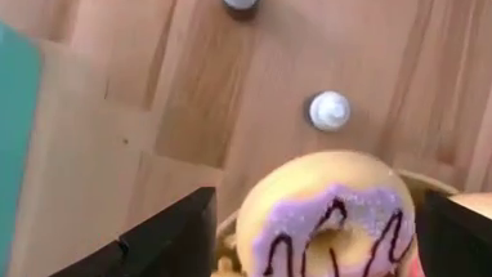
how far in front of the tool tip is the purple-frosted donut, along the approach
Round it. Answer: Approximately 5 centimetres.
